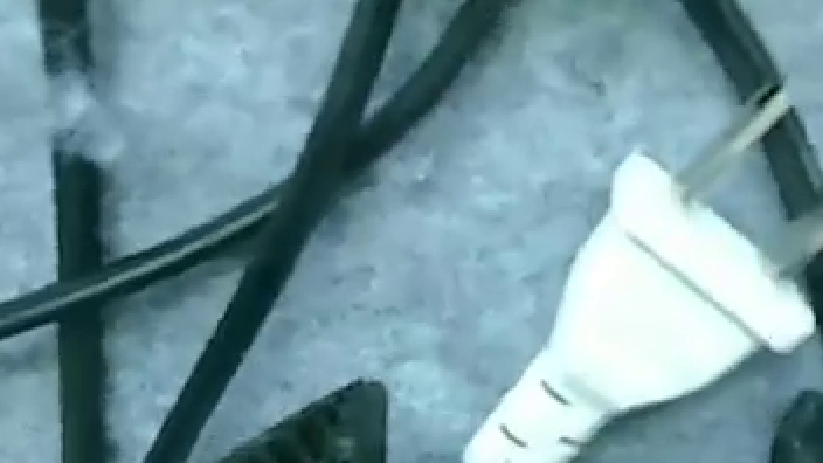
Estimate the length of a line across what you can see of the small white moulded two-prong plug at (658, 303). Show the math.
Actual size ≈ 2.3 cm
Opposite edges: (576, 259), (750, 354)
Size in pixels = √((750 − 576)² + (354 − 259)²) = 198 px
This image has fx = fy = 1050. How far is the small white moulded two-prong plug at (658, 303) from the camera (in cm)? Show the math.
Depth = focal length × actual size / size in pixels = 1050 × 2.3 / 198 = 12.2 cm
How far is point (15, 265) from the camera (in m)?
0.145
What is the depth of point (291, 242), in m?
0.131
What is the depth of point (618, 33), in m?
0.126
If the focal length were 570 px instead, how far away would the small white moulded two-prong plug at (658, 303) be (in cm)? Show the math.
Depth = focal length × actual size / size in pixels = 570 × 2.3 / 198 = 6.6 cm
